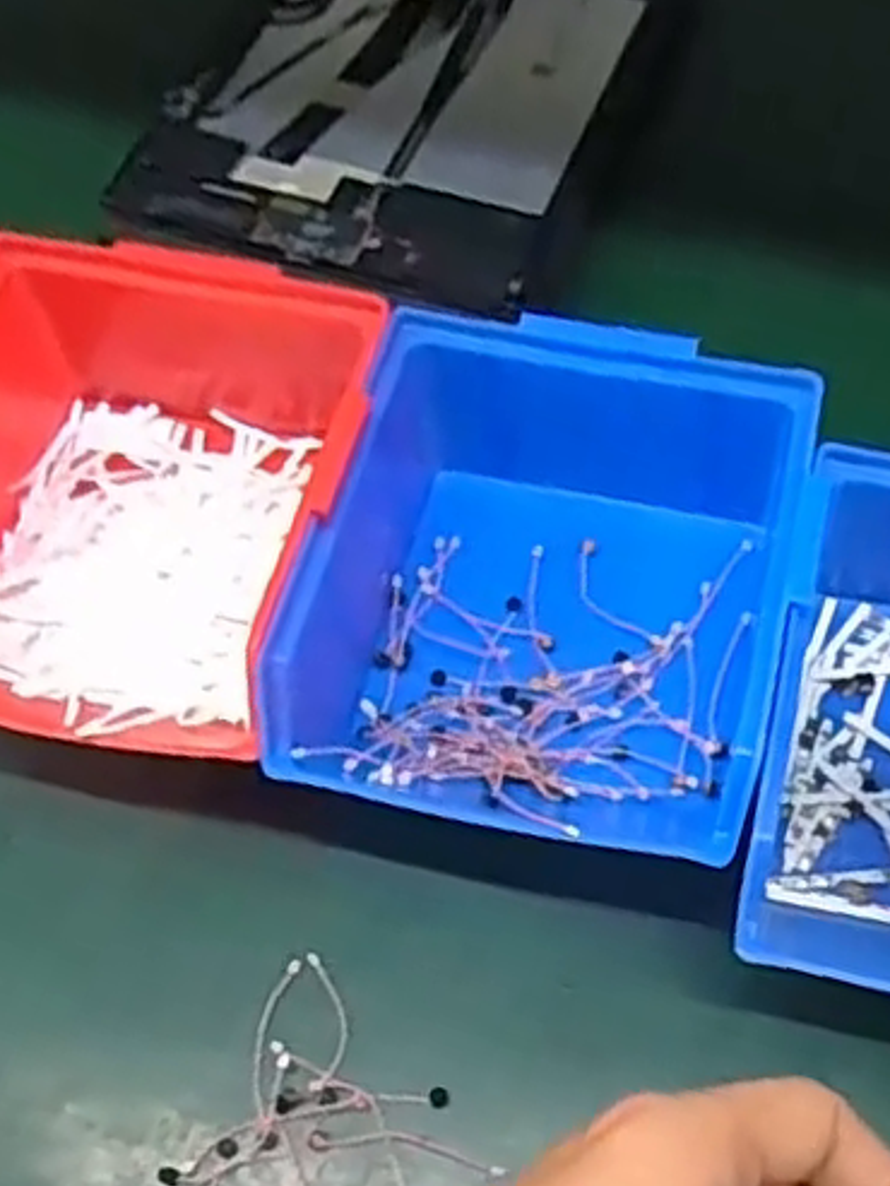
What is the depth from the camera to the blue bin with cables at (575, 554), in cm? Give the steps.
Edge pixels: (582, 325), (490, 830)
True span across the line of sight ≈ 14.0 cm
Apparent span = √((582 − 490)² + (830 − 325)²) = 513 px
Focal length ≈ 1350 px
Depth = focal length × true span ÷ apparent span = 1350 × 14.0 ÷ 513 = 36.8 cm
